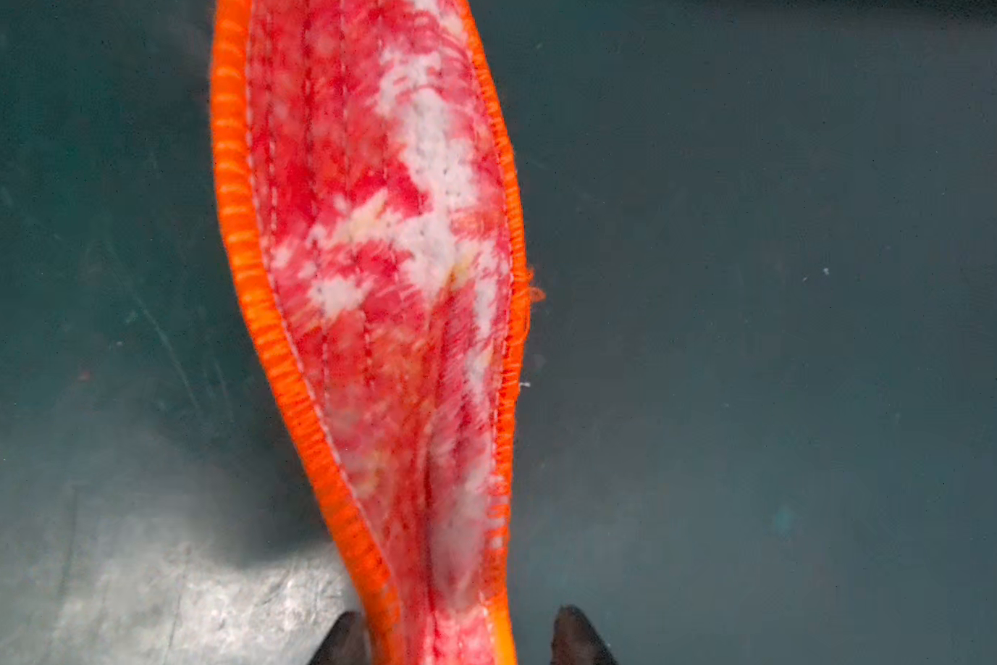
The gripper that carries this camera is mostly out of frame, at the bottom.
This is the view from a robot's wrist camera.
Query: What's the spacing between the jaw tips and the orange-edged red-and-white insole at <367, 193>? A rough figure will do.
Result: 9 cm
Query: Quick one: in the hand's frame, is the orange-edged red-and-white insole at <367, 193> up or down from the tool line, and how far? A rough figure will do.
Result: up by 7 cm
